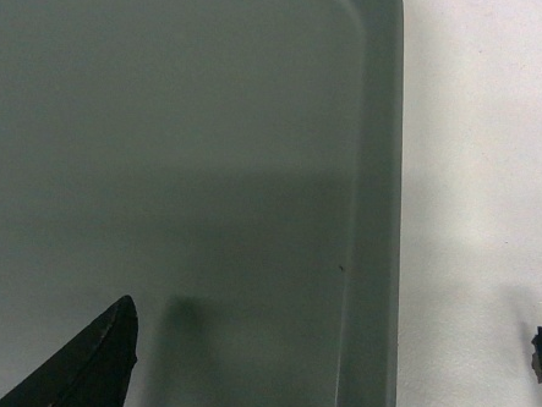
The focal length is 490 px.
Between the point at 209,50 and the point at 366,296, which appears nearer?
the point at 366,296

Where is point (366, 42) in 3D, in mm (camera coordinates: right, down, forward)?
(26, -44, 133)

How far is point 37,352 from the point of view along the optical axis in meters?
0.11

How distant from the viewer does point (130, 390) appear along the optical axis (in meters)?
0.11

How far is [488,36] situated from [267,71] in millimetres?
65

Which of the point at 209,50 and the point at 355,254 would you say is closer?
the point at 355,254

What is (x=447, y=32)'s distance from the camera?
0.458 feet

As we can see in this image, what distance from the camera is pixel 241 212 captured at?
4.71 inches

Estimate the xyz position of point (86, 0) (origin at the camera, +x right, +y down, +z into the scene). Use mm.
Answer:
(-56, -62, 151)

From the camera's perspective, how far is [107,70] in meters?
0.14

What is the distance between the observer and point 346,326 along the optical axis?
107mm

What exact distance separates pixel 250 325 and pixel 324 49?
0.08m

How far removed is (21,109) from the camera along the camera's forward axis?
5.42 inches

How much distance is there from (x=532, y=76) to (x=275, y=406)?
10.9 cm

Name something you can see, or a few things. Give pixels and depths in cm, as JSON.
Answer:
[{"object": "checkout", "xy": [527, 80], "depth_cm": 13.1}, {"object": "tray", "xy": [135, 115], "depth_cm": 13.4}]

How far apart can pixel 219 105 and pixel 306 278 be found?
0.174ft

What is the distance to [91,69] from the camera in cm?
14.1
